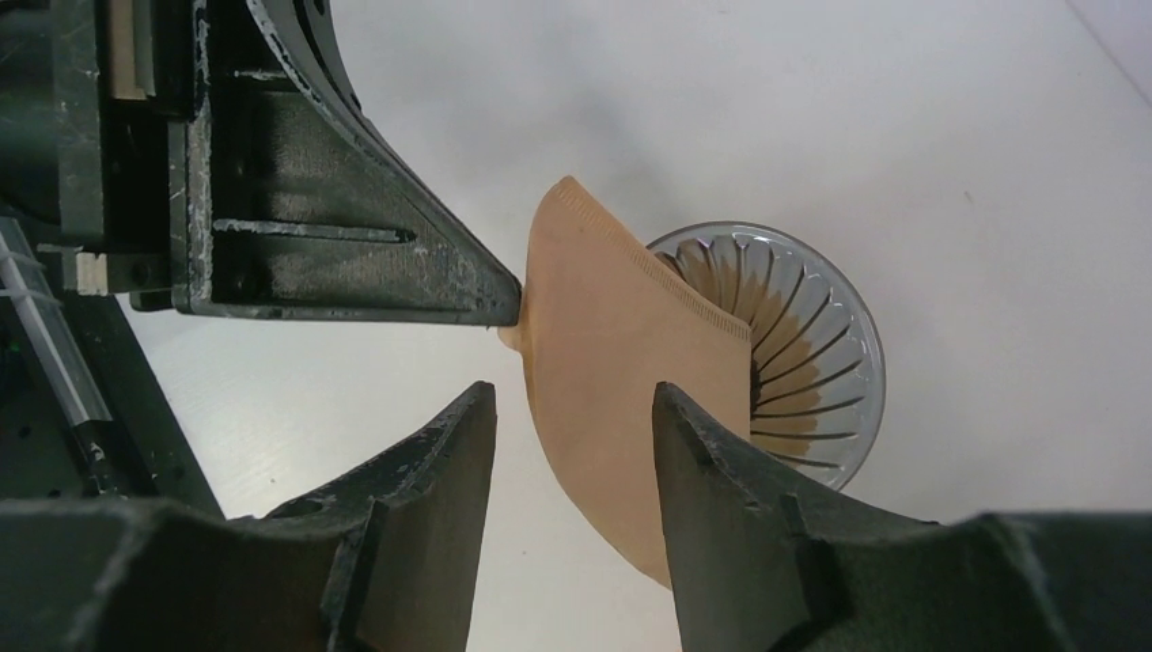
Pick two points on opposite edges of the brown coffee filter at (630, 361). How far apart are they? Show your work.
True span ~ 7.7 cm
Endpoints: (548, 461), (691, 289)
Span in pixels = sqrt((691 - 548)**2 + (461 - 289)**2) = 224 px
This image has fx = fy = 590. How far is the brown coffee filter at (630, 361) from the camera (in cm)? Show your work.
Distance = focal length * true span / span in pixels = 590 * 7.7 / 224 = 20.3 cm
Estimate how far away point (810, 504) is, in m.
0.07
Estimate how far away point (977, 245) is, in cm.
40.7
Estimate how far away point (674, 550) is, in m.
0.12
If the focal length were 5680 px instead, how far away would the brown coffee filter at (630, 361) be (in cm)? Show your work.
Distance = focal length * true span / span in pixels = 5680 * 7.7 / 224 = 195.2 cm
